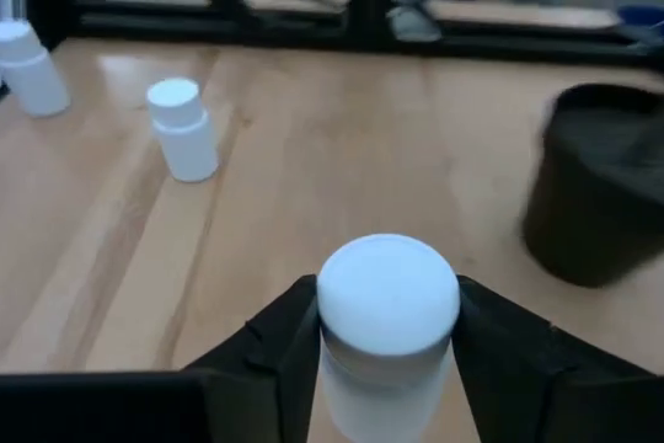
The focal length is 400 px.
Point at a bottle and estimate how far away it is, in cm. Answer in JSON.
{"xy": [23, 60], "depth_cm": 32.3}
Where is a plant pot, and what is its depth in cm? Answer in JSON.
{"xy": [603, 223], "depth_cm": 21.7}
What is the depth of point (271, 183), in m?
0.314
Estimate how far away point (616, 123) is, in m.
0.248
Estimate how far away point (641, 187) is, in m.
0.196
